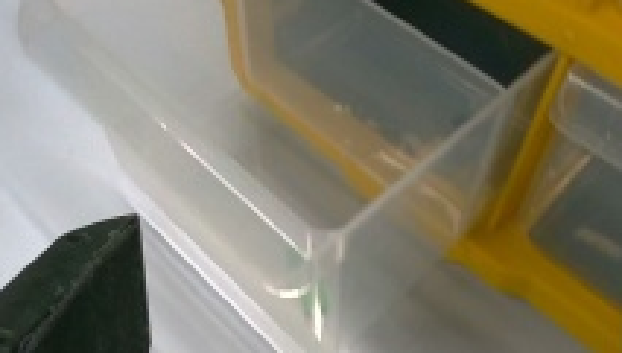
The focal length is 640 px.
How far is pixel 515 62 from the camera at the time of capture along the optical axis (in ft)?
0.606

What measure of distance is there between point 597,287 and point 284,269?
0.129 m

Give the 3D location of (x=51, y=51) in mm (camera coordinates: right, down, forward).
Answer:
(-70, -34, 175)

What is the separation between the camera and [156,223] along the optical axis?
259 mm

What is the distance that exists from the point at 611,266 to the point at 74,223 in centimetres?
20.1

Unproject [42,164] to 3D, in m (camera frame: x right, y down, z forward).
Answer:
(-0.116, -0.005, 0.277)

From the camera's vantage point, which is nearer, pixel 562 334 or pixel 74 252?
pixel 74 252

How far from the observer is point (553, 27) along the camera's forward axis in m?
0.159

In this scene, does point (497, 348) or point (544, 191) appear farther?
point (497, 348)

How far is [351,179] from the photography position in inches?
10.16

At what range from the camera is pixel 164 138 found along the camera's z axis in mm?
150

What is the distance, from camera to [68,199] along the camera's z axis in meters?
0.266

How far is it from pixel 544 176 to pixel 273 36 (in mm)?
107

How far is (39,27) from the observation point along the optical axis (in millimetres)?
176

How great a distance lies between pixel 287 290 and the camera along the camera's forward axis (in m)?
0.135

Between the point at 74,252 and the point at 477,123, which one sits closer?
the point at 74,252
